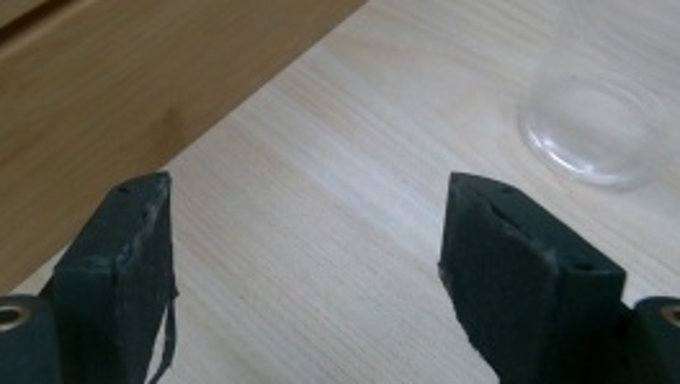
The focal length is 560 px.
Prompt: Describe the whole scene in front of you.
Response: Two dark gripper fingers with worn edges are held apart over a pale surface with a wood grain. A clear, see-through container stands at the upper right, only partly in view. A browner wooden piece runs across the upper left corner.

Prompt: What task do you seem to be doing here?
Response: Possibly reaching for something, but it's unclear.

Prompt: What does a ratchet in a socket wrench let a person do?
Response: It lets them keep turning a fastener in one direction by swinging the handle back and forth without lifting the wrench off.

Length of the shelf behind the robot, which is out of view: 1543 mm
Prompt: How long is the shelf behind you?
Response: The shelf behind me is 1543 mm long.

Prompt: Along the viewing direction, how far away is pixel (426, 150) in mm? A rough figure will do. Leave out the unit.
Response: 196

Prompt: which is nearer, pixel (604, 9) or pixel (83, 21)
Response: pixel (83, 21)

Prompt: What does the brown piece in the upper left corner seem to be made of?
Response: Wood, possibly bamboo.

